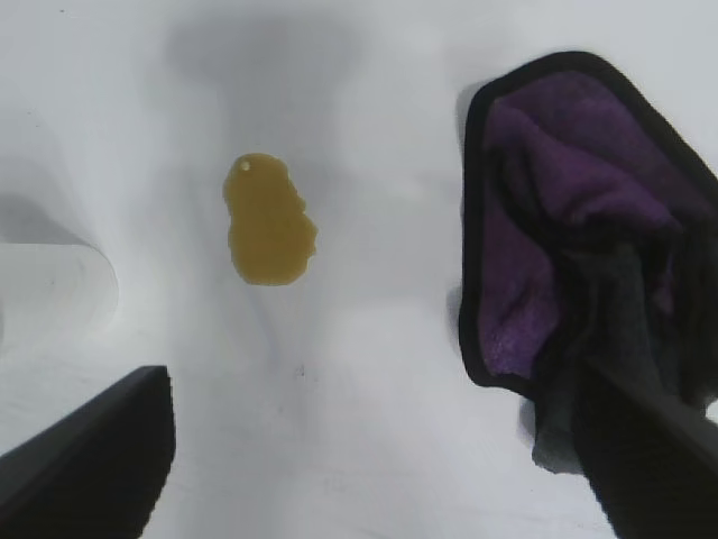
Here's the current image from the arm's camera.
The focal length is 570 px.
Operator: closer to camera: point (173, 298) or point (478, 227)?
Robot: point (478, 227)
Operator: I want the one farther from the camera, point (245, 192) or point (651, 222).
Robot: point (245, 192)
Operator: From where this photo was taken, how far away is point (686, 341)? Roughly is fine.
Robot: 10 in
